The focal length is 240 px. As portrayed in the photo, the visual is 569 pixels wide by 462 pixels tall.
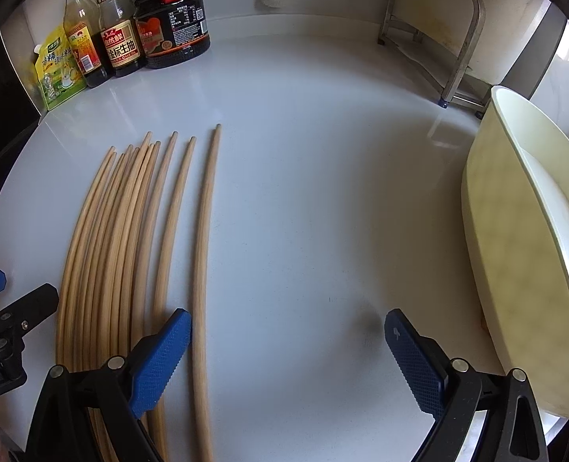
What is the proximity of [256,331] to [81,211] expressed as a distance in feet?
0.535

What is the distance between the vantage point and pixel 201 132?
0.586ft

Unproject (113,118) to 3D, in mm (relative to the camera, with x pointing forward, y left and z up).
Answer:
(205, 194, 134)

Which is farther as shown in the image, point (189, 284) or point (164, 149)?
point (164, 149)

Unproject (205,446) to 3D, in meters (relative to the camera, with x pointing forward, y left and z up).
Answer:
(0.080, 0.040, -0.106)

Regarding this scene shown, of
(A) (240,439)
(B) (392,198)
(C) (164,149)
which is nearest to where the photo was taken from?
(A) (240,439)

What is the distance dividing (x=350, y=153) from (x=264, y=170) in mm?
64

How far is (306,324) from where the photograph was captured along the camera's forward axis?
11.3 cm

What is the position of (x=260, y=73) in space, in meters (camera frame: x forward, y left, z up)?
(0.229, 0.027, 0.177)

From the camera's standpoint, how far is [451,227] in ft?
0.461

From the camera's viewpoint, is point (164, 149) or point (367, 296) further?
point (164, 149)

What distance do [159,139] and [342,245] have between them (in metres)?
0.170

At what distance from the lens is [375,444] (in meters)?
0.081

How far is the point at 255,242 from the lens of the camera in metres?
0.134

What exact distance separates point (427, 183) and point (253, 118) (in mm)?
146

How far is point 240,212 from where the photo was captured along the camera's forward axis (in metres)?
0.143

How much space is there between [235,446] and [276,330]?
2.63 inches

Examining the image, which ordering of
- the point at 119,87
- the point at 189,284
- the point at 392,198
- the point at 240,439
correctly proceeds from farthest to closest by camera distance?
the point at 119,87 > the point at 392,198 > the point at 189,284 > the point at 240,439

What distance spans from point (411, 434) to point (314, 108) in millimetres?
247

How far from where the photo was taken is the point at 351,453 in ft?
0.261

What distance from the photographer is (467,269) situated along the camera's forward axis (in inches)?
4.96

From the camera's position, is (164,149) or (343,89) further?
(343,89)

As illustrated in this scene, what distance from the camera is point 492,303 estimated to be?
9.1cm
